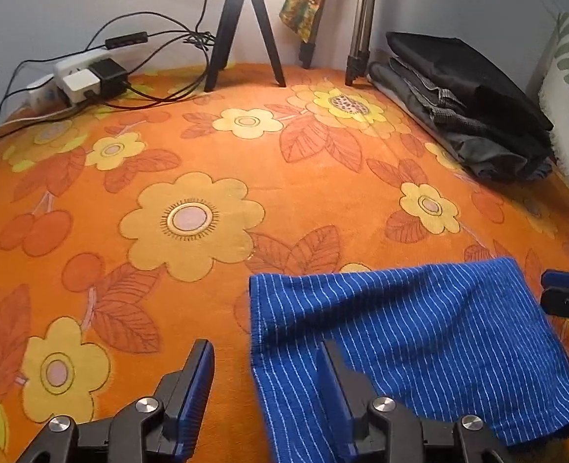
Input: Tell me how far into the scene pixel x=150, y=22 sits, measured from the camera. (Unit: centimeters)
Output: ~36.4 cm
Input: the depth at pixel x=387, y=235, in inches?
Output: ~8.7 in
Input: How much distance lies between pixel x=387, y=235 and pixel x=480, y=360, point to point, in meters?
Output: ~0.114 m
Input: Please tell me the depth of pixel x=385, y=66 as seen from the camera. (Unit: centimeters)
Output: ~42.0 cm
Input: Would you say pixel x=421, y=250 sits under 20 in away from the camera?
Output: Yes
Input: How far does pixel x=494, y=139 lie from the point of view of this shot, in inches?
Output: ~11.8 in
